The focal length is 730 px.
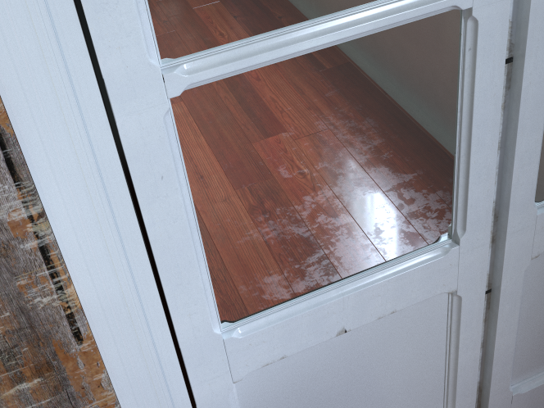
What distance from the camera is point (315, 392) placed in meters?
1.28

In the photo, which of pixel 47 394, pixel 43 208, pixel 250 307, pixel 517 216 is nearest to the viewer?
pixel 43 208

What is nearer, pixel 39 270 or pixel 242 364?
pixel 39 270

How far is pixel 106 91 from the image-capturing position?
77 centimetres

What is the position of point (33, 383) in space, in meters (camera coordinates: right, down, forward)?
(-0.31, 0.23, 0.98)

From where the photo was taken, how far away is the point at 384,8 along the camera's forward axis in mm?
854

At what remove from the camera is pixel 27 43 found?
71 centimetres

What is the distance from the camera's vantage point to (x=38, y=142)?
778mm

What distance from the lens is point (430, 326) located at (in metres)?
1.30

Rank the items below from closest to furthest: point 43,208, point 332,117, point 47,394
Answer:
point 43,208 < point 332,117 < point 47,394

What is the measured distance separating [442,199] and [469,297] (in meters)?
0.24

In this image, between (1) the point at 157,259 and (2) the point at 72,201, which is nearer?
(2) the point at 72,201

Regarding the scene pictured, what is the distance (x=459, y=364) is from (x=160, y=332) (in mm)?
621

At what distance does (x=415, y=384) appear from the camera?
139cm

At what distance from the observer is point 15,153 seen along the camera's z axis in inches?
30.2

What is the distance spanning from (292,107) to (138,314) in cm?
35

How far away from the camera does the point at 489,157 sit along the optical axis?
3.51 feet

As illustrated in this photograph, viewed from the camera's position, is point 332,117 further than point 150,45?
Yes

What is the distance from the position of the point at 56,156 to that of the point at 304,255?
16.1 inches

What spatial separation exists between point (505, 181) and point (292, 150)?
1.31ft

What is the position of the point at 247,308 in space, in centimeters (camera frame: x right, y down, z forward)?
(-4, 15, 108)

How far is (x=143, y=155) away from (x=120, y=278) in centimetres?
19

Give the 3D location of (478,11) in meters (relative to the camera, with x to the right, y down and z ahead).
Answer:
(0.26, -0.24, 0.90)
